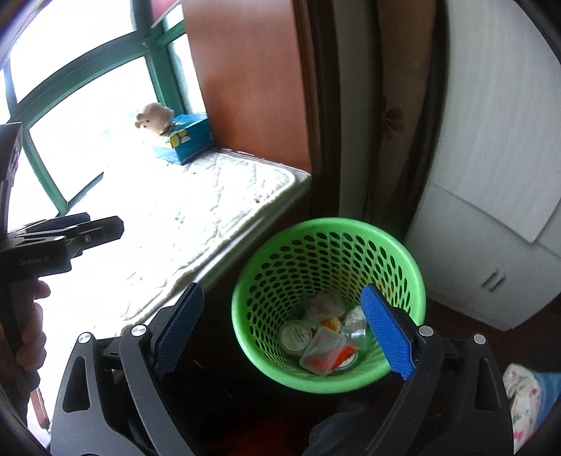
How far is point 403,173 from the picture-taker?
1.927ft

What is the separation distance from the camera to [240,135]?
1.455 ft

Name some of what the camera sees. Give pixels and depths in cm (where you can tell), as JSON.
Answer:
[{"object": "white cabinet", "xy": [491, 175]}, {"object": "green perforated waste basket", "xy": [350, 242], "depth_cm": 36.7}]

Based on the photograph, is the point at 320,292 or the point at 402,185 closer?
the point at 320,292

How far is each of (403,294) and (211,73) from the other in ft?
1.796

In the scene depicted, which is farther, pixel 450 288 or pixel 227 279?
pixel 450 288

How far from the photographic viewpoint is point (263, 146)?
42.3cm

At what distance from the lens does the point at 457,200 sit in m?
0.403

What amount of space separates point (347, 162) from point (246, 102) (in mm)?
267

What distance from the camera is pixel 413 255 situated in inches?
24.23

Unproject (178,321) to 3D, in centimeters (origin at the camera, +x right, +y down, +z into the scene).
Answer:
(-4.6, 4.2, 8.0)

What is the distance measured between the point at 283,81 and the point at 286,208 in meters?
0.214

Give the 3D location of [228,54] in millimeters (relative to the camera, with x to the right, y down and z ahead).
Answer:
(-99, -318, 297)

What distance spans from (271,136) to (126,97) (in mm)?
736

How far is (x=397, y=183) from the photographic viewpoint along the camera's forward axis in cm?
61.7

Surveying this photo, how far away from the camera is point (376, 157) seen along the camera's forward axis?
0.613 meters

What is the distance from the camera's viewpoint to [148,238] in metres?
0.333

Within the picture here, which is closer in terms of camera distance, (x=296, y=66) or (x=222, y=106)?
(x=296, y=66)
